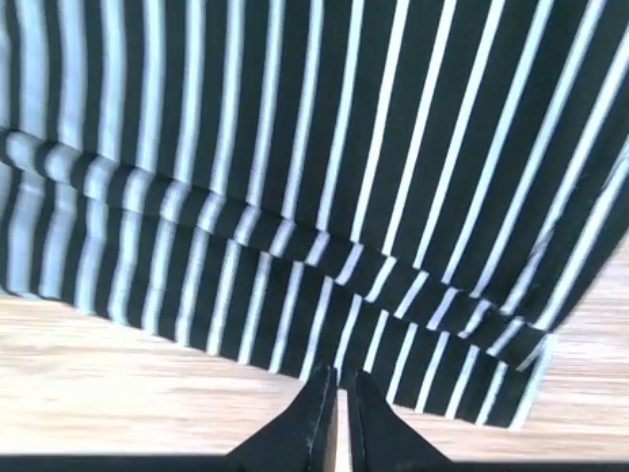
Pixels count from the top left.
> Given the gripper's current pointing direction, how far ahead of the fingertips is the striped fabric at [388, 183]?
around 4.1 cm
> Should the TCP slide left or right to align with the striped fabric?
right
